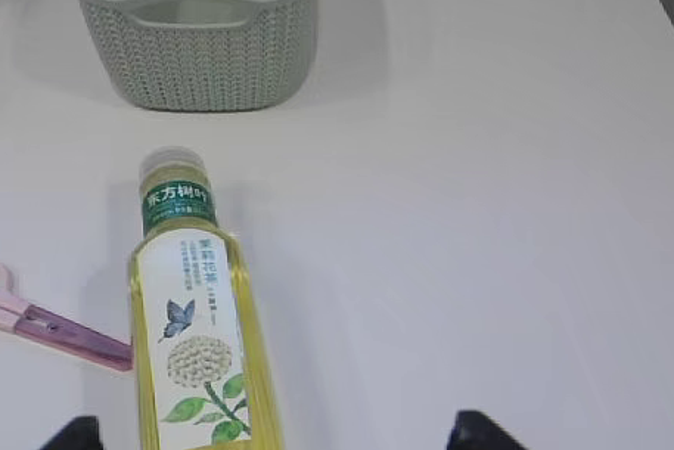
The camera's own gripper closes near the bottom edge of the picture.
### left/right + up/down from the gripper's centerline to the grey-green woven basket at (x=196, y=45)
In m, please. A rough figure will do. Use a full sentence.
Aligning the claw with the grey-green woven basket in the gripper frame takes 0.04 meters to the left and 0.02 meters up.

